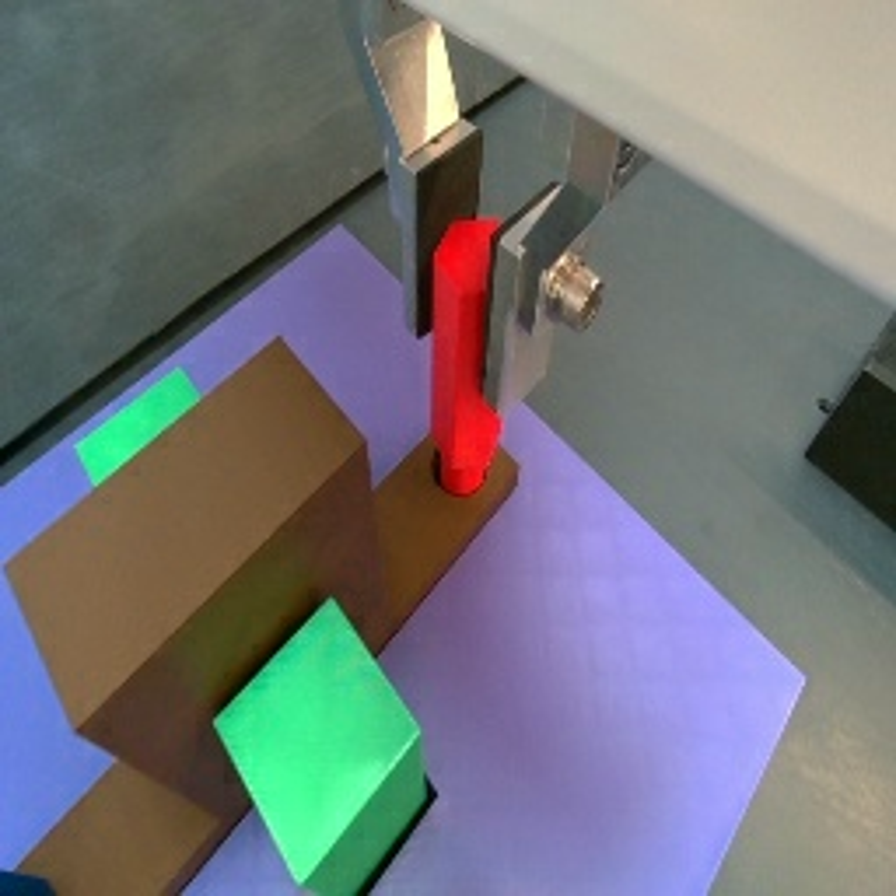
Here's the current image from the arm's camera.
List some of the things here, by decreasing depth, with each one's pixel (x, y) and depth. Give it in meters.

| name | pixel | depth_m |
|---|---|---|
| brown block | [425, 530] | 0.179 |
| purple board | [593, 715] | 0.163 |
| brown block | [131, 834] | 0.141 |
| green block | [113, 442] | 0.139 |
| green block | [330, 757] | 0.107 |
| brown block | [162, 593] | 0.095 |

